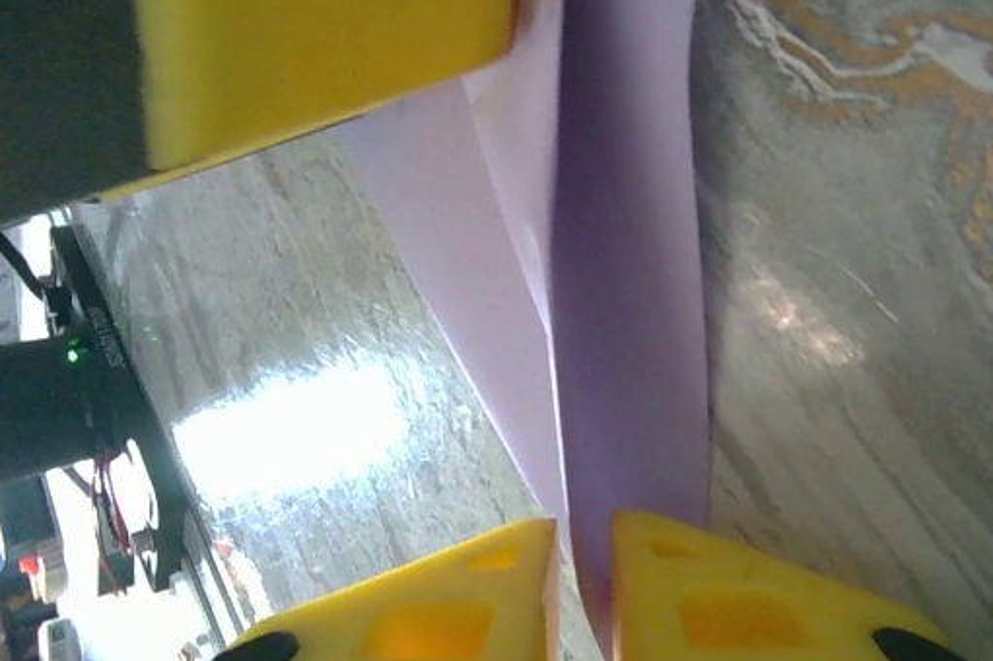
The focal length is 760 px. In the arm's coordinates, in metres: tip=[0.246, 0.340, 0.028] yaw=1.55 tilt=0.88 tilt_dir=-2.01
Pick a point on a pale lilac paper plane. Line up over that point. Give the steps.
Pale lilac paper plane: pixel (529, 185)
Going straight down, the gripper lands at: (645, 523)
Error right in the picture ≈ -0.021 m
Error up in the picture ≈ 0.045 m
Picture right, in the arm's axes = (cos(yaw), sin(yaw)) = (cos(1.55), sin(1.55)) = (0.021, 1.000)
Picture up, in the arm's axes = (-sin(yaw), cos(yaw)) = (-1.000, 0.021)
Move = error right * picture right + error up * picture up = -0.021 * (0.021, 1.000) + 0.045 * (-1.000, 0.021) = (-0.045, -0.020) m
Goal = tip + move = (0.246, 0.340) + (-0.045, -0.020) = (0.201, 0.320) m
Length of the move = sqrt((-0.045)^2 + (-0.020)^2) = 0.049 m
Lined up before moving (within 0.02 m)? 0.049 >= 0.02, so no
